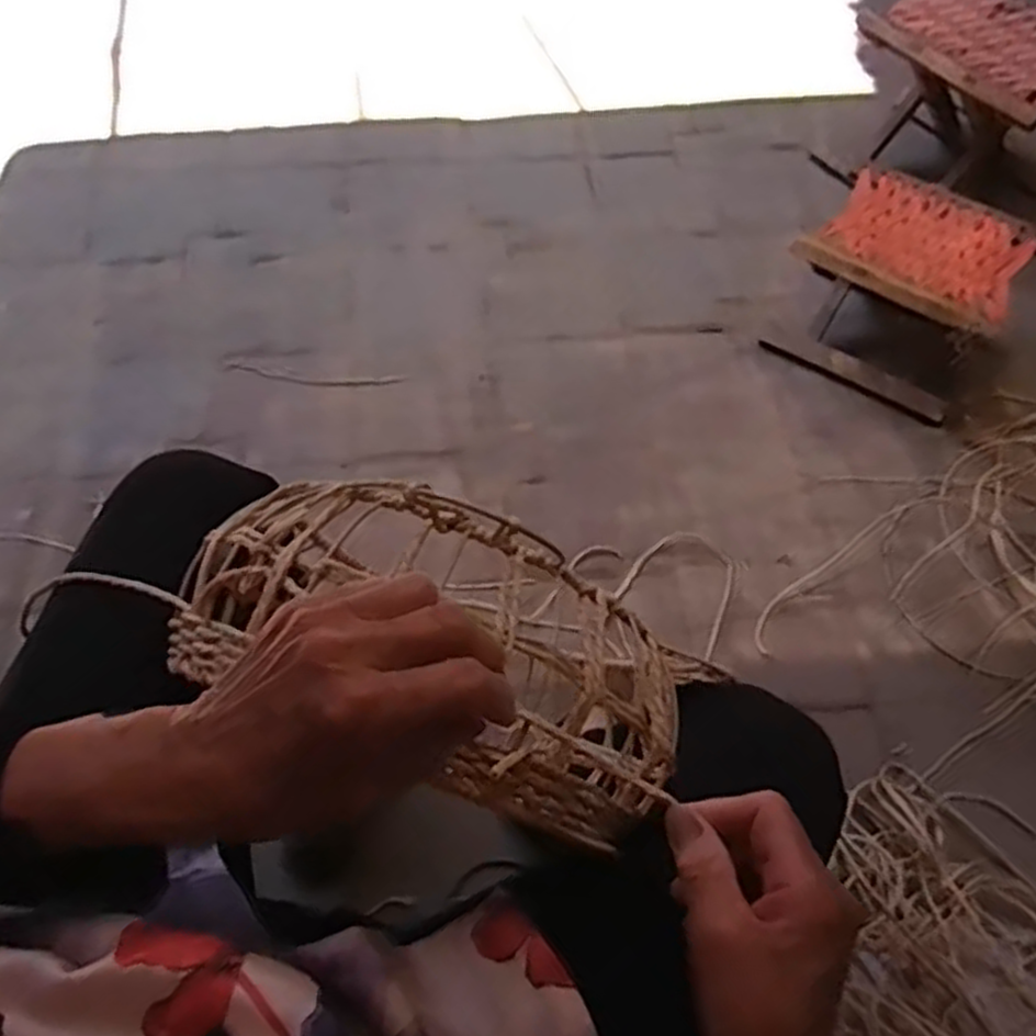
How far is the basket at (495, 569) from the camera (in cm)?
42.0
